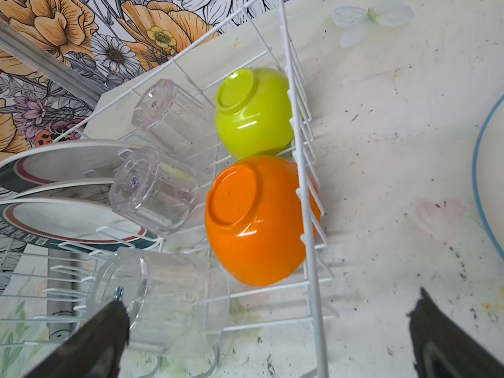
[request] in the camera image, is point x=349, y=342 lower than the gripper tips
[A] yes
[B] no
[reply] [A]
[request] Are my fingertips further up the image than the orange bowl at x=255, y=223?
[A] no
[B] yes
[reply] [A]
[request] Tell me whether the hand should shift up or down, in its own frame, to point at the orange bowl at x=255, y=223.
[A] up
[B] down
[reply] [B]
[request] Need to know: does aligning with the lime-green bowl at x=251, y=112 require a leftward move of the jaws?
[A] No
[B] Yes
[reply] [B]
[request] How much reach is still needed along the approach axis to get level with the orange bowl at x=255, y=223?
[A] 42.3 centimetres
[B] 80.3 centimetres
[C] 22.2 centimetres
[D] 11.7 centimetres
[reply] [D]
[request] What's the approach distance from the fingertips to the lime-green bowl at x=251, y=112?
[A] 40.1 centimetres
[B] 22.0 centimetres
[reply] [B]
